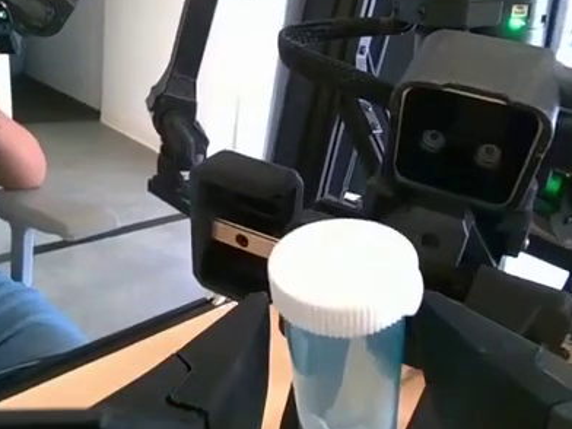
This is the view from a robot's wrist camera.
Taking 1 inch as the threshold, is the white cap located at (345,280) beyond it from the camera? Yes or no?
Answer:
yes
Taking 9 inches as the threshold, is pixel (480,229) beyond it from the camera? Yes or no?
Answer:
no
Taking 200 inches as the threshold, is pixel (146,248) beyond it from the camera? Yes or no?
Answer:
no
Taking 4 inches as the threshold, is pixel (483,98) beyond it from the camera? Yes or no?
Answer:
yes
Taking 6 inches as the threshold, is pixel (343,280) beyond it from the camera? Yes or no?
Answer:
no
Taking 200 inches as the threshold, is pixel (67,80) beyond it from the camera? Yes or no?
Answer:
no
